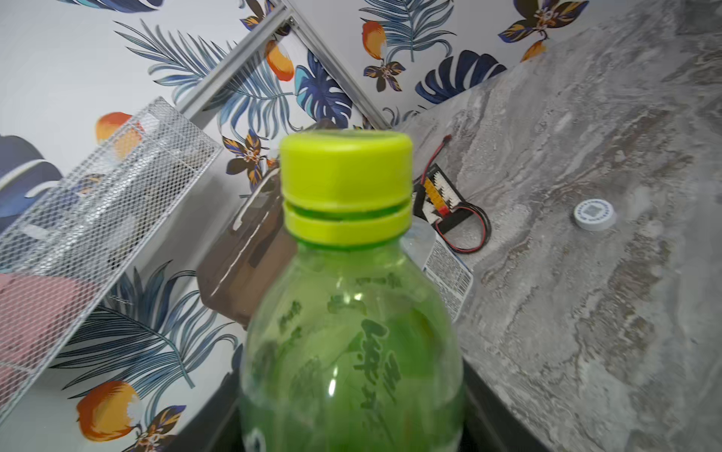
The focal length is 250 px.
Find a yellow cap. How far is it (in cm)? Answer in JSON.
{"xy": [344, 170], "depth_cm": 6.0}
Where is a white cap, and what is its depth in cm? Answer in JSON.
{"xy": [595, 215], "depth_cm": 26.3}
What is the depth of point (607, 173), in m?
0.278
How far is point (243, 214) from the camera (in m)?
0.432
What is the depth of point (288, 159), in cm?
6.5
